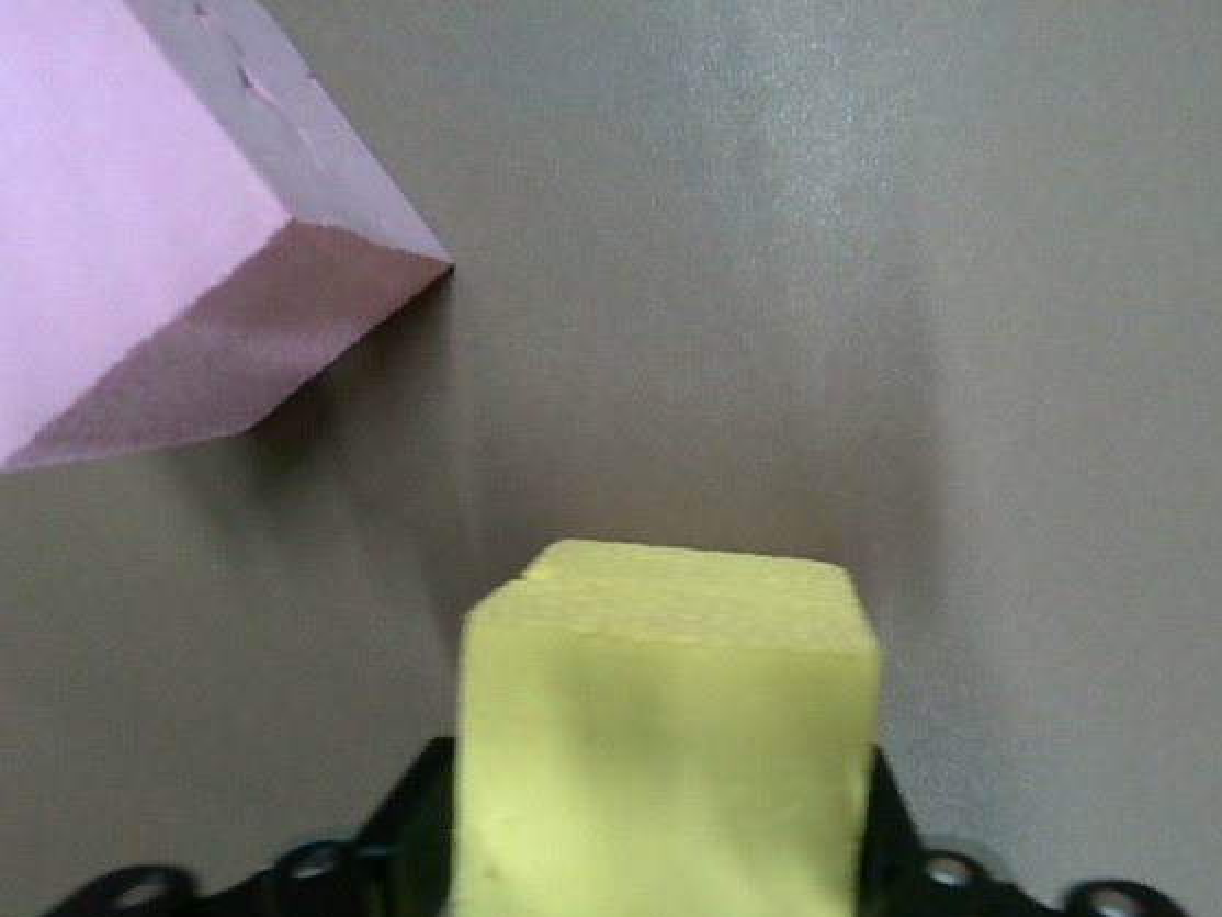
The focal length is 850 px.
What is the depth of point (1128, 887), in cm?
10.5
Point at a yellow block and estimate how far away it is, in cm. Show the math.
Pixel: (665, 727)
Edges: (460, 768), (868, 785)
Size in the image = √((868 − 460)² + (785 − 768)²) = 408 px
Physical size ≈ 5.9 cm
Depth = focal length × physical size / size in the image = 850 × 5.9 / 408 = 12.3 cm
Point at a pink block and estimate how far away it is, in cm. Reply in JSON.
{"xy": [207, 238], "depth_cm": 11.5}
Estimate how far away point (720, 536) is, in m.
0.175
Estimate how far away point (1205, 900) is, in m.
0.180
